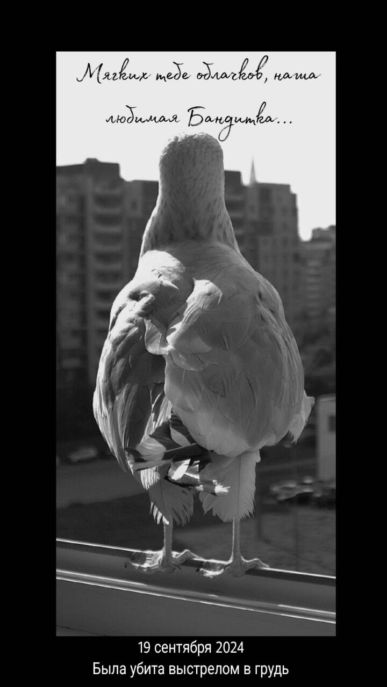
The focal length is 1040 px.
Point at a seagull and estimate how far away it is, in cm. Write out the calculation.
Position in the image: (196, 360)
Edge pixels: (193, 137), (203, 573)
Span in pixels = sqrt((203 - 193)**2 + (573 - 137)**2) = 436 px
Actual span ~ 42.0 cm
Depth = focal length * actual span / span in pixels = 1040 * 42.0 / 436 = 100.2 cm
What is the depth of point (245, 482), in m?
0.994
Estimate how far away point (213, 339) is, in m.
0.965
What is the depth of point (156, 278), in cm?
104.0
